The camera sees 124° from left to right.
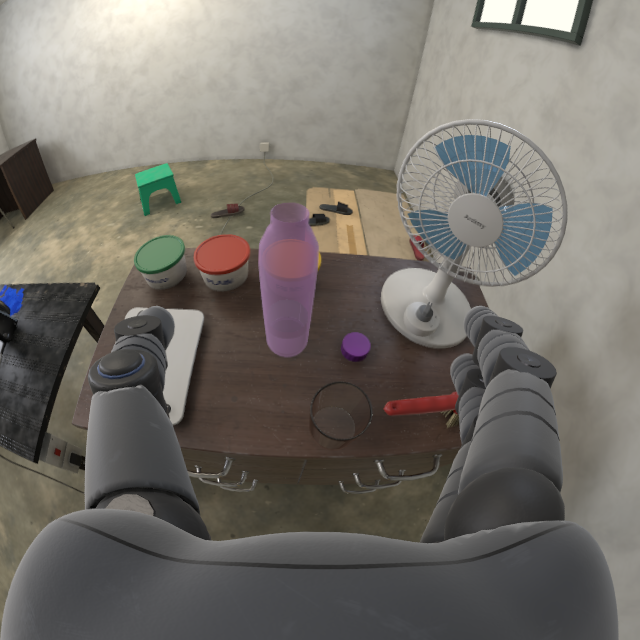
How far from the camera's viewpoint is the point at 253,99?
2.141 m

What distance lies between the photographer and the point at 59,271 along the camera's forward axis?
5.118ft

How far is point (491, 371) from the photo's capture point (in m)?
0.096

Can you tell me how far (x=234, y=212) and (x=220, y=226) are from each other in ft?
0.517

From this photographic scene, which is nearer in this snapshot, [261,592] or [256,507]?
[261,592]

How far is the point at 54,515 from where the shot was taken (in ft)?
2.386

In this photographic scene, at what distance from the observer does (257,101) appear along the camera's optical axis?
7.090 ft

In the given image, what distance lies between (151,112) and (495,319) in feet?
10.955

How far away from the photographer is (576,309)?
2.460 feet

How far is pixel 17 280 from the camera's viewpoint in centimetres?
146.9

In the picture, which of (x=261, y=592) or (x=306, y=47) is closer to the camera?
(x=261, y=592)

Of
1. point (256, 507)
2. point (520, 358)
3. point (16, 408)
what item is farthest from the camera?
point (256, 507)

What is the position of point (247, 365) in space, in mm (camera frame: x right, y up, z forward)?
(-122, -76, 481)

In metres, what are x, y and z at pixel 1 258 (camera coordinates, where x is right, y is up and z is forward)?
(-3.083, 0.595, 1.596)

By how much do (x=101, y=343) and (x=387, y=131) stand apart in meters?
2.934

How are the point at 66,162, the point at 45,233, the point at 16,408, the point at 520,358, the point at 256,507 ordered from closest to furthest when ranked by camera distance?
the point at 520,358, the point at 16,408, the point at 256,507, the point at 45,233, the point at 66,162

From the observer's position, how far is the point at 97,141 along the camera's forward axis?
2.174 meters

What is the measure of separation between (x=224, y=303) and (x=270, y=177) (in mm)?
2260

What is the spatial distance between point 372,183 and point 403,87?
40.27 inches

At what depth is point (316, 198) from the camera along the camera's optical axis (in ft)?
7.344

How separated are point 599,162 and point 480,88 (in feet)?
3.227

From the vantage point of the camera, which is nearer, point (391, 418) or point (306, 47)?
point (391, 418)

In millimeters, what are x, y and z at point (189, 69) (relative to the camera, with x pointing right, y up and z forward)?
(-1184, 2273, 1801)
